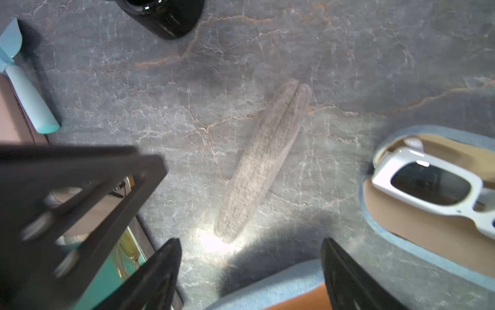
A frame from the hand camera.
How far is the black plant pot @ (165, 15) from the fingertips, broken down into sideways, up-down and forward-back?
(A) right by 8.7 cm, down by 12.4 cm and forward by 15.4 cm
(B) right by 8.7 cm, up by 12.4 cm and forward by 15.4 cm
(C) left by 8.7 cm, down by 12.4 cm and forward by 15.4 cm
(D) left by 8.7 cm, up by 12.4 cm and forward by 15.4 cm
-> D
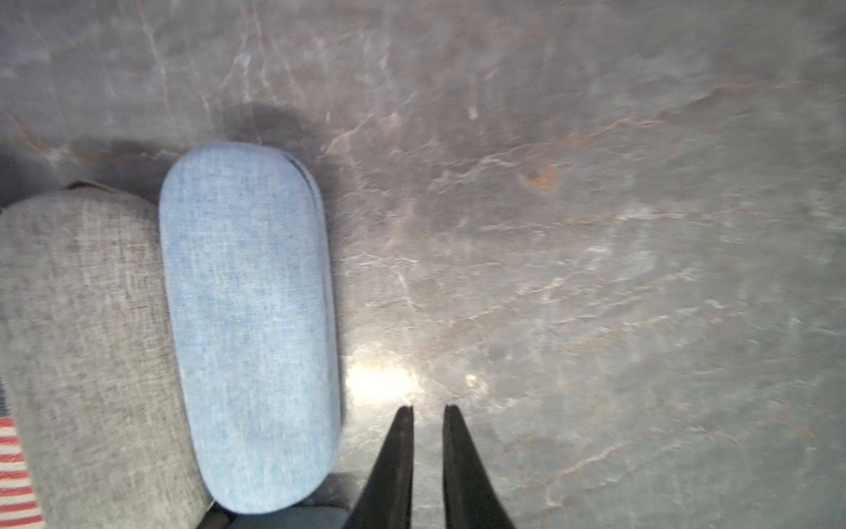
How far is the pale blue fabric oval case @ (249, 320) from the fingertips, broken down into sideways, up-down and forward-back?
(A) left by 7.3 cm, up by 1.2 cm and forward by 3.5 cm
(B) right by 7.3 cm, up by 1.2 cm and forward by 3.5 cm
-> A
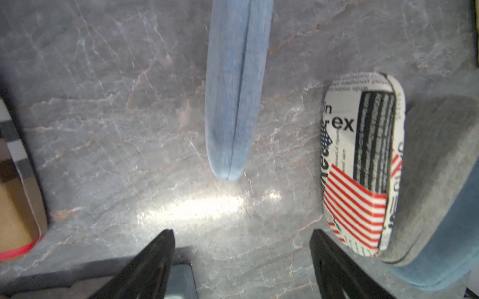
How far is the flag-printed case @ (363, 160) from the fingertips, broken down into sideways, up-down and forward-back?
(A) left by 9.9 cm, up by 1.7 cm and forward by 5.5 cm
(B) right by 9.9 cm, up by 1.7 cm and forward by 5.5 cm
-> B
